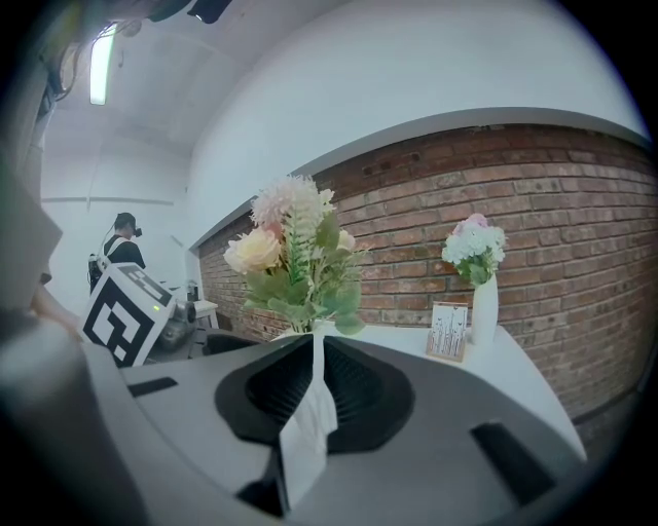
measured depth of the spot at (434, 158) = 41.7 centimeters
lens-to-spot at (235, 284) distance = 117.9 centimeters
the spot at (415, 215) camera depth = 48.0 centimeters
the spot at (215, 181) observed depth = 105.9 centimeters
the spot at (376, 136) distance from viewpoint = 41.2 centimeters
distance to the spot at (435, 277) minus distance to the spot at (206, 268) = -116.6 centimeters
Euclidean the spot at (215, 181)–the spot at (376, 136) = 128.8 centimeters
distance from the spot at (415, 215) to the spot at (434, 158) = 22.3 centimeters
